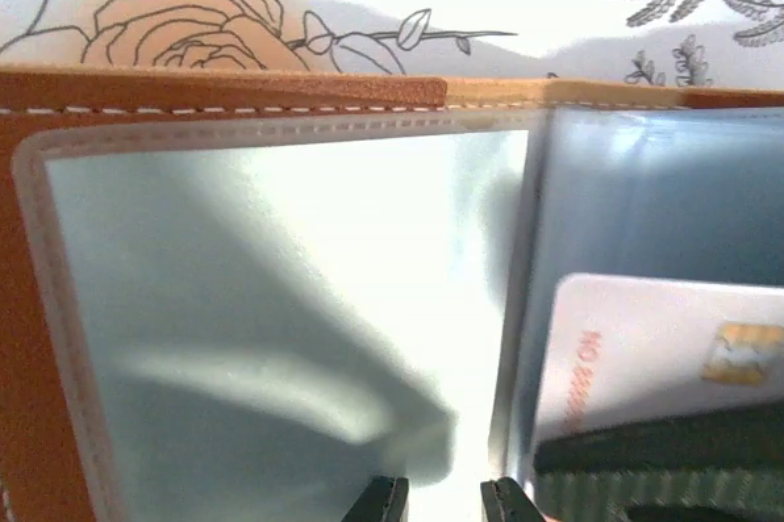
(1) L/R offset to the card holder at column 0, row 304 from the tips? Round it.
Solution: From here, 5cm to the left.
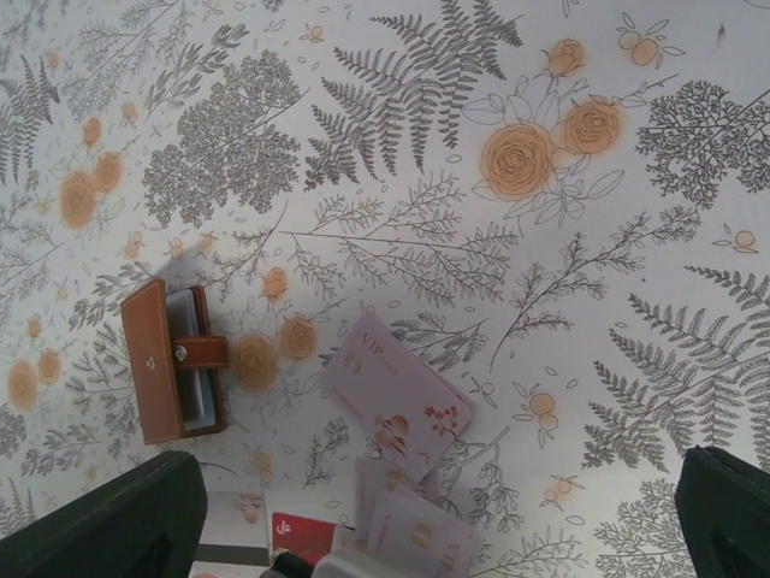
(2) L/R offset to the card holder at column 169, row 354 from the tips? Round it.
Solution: From here, 17cm to the left.
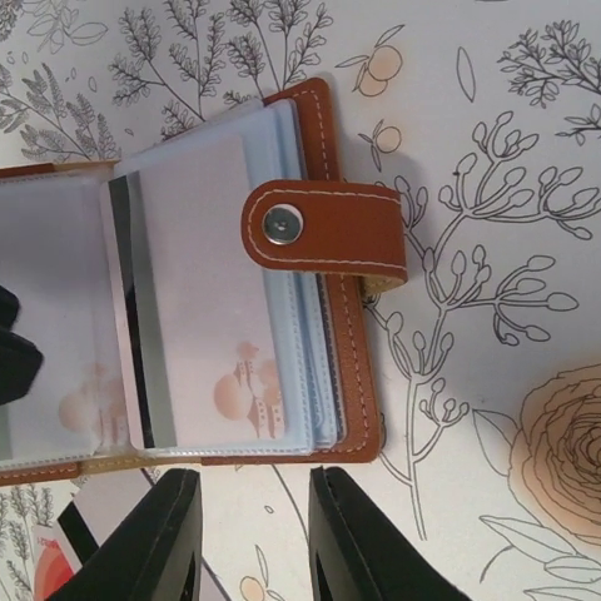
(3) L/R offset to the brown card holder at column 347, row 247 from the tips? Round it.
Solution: From here, 2cm to the right.
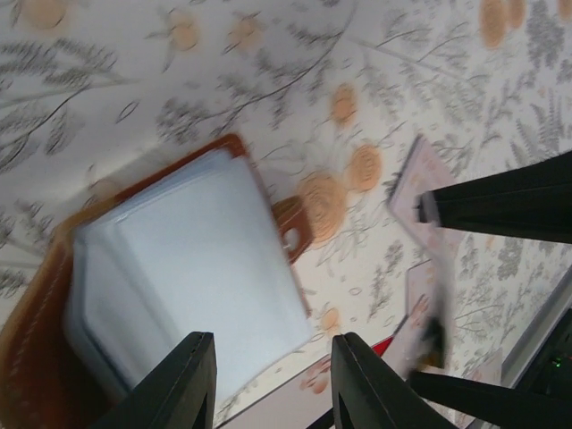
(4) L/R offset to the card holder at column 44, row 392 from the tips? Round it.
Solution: From here, 8cm to the left.
